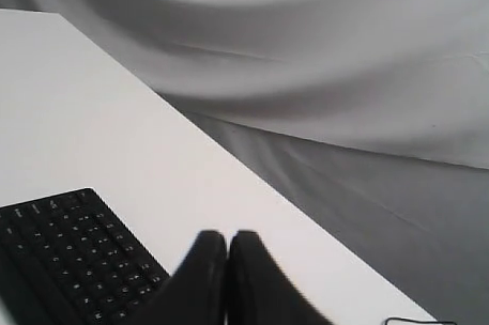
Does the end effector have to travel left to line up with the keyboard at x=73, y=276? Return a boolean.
True

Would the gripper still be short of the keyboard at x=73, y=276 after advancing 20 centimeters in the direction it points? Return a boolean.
True

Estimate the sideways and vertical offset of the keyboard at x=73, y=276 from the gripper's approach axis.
Left: 13.5 centimeters, then down: 20.9 centimeters

